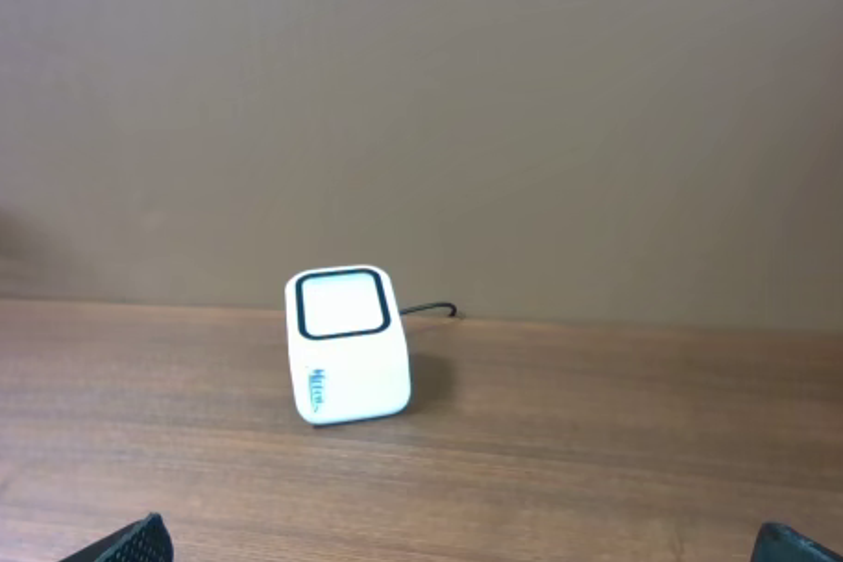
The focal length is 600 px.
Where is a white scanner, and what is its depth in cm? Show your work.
Position in the image: (348, 350)
Edge pixels: (289, 351), (403, 335)
Size in pixels = √((403 - 289)² + (351 - 335)²) = 115 px
Physical size ≈ 8.8 cm
Depth = focal length × physical size / size in pixels = 600 × 8.8 / 115 = 45.9 cm
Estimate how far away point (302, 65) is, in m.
0.568
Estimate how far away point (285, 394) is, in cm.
52.0
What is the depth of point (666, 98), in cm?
53.2
